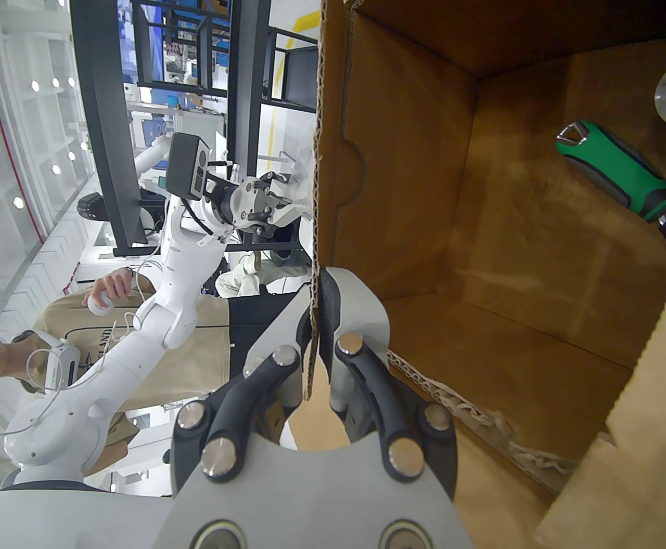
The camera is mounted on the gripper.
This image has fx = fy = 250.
Depth-wise, of the spot at pixel (309, 315) and the spot at pixel (181, 439), the nearer is the spot at pixel (181, 439).
The estimated depth of the spot at pixel (371, 87) from the camera is 6 in.
The spot at pixel (550, 305) and the spot at pixel (309, 315) are 8 in apart.
